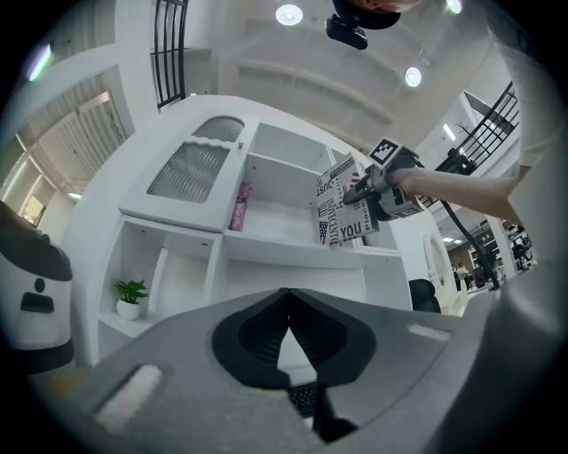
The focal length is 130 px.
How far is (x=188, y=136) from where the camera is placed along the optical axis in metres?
0.38

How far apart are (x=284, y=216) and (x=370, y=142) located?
536.2cm

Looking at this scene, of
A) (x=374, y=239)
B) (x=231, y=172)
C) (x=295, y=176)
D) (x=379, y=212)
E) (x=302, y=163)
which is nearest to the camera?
(x=379, y=212)

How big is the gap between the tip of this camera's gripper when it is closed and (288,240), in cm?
22.8

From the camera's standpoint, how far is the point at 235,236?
299 mm

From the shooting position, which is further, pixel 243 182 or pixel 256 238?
pixel 243 182

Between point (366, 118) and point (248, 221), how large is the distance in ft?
16.96

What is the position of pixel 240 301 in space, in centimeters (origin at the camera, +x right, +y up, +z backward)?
(-3.1, -5.2, -8.1)

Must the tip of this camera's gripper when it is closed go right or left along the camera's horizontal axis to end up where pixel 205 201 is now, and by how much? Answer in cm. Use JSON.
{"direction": "left", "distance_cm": 20.1}

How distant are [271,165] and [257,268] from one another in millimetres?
410

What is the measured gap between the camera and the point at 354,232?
30.3cm

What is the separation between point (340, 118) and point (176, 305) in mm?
5195

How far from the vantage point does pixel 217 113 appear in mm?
501

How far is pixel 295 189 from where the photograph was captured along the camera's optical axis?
0.60 meters

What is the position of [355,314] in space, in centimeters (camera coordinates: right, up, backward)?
(3.9, -5.0, -6.2)

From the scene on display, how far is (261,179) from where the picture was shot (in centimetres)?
55.2

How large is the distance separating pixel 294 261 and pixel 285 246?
0.16 m

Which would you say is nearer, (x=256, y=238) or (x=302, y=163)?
(x=256, y=238)

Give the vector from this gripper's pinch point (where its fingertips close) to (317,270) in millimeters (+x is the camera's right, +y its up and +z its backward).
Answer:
(139, -158, -479)

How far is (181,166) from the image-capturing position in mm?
322

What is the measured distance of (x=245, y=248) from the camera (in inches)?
14.61

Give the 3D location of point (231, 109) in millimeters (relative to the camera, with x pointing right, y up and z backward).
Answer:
(-647, 1389, -1241)

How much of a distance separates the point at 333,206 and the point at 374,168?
0.17 m

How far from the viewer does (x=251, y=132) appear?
0.49 m

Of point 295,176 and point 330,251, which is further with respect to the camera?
point 295,176

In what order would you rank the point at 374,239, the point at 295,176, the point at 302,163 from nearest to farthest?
the point at 295,176
the point at 374,239
the point at 302,163

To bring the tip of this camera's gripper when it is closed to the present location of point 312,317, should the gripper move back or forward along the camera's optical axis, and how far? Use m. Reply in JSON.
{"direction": "back", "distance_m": 0.034}
